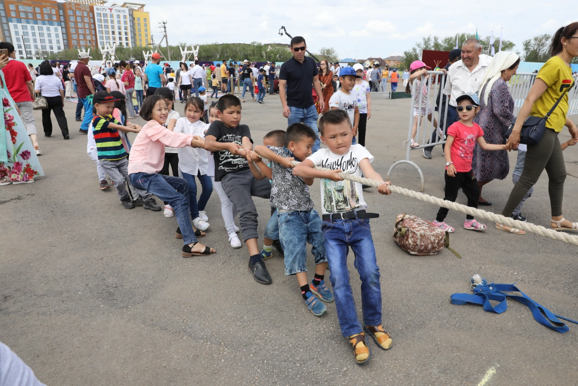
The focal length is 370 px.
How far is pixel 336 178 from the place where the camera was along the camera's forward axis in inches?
103

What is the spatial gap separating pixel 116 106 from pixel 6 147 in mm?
2102

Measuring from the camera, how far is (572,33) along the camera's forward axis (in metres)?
3.53

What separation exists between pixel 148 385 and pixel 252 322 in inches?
33.4

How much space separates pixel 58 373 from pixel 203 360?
3.05 feet

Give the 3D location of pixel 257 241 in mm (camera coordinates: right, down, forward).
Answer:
(-357, 557, 4305)

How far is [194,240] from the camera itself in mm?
4016

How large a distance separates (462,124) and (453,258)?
5.29ft

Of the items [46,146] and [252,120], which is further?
[252,120]

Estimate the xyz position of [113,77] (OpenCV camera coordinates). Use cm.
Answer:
(-581, -381, 1242)

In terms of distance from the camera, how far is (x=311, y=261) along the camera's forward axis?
3.88 m

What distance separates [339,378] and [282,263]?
161 cm

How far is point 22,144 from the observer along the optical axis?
6.37m

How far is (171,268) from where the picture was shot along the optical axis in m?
3.76

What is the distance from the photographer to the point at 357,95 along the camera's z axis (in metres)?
6.37

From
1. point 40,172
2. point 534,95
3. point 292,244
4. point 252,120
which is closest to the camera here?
point 292,244

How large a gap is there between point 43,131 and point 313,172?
11.8 m

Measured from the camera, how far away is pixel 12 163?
6367 millimetres

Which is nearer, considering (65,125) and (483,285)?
(483,285)

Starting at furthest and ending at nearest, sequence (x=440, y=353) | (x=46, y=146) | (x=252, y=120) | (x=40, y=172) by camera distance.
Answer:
(x=252, y=120) → (x=46, y=146) → (x=40, y=172) → (x=440, y=353)

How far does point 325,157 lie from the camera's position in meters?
2.94

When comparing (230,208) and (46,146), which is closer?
(230,208)

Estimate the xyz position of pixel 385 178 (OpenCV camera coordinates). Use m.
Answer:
(1.71, -0.26, 6.67)
